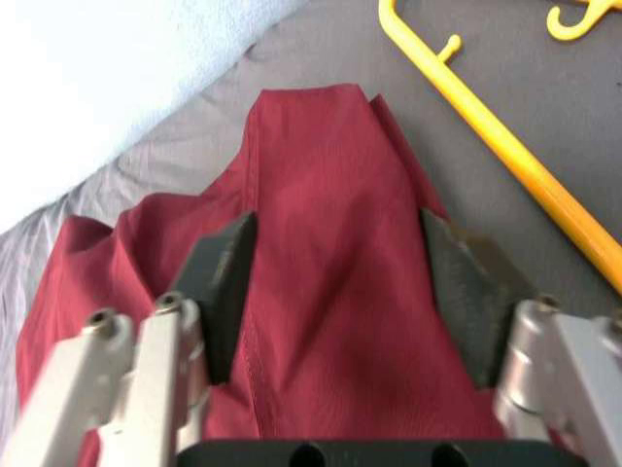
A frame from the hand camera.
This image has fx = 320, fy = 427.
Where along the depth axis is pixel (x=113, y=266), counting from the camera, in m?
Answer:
The camera is 0.259 m from pixel (x=113, y=266).
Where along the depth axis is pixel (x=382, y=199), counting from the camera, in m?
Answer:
The camera is 0.168 m from pixel (x=382, y=199).
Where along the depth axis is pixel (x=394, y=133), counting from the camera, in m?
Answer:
The camera is 0.190 m from pixel (x=394, y=133).
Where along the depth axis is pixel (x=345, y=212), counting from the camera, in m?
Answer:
The camera is 0.174 m from pixel (x=345, y=212).
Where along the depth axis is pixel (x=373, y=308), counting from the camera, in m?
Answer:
The camera is 0.154 m from pixel (x=373, y=308).
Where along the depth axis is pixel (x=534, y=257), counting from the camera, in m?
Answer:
The camera is 0.143 m from pixel (x=534, y=257).
